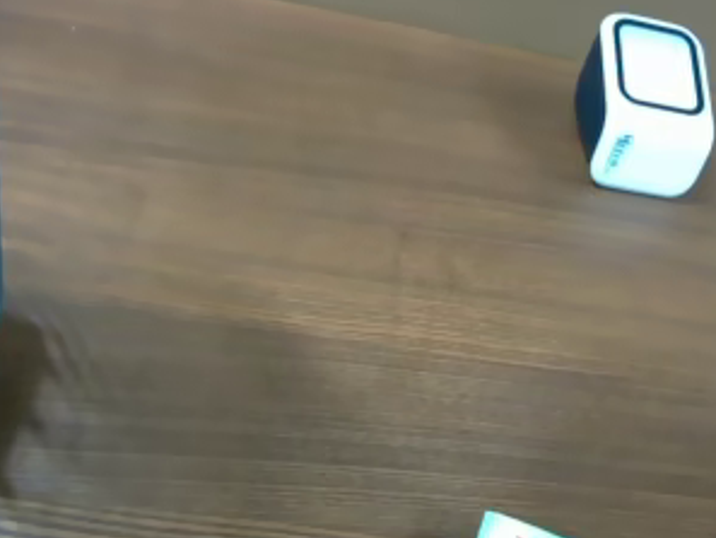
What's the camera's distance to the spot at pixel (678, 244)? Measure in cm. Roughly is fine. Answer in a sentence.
Looking through the camera, the spot at pixel (678, 244) is about 57 cm away.

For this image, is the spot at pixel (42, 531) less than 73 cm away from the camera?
yes

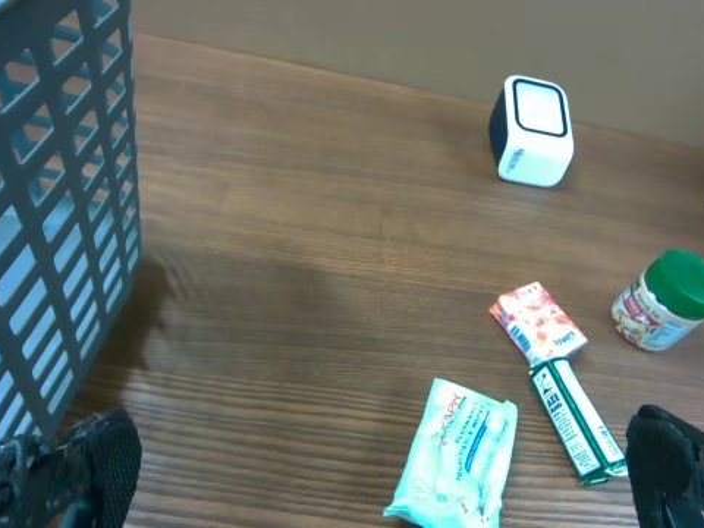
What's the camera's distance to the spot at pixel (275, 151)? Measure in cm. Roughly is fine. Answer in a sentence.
Looking through the camera, the spot at pixel (275, 151) is about 56 cm away.

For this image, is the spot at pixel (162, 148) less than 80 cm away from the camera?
yes

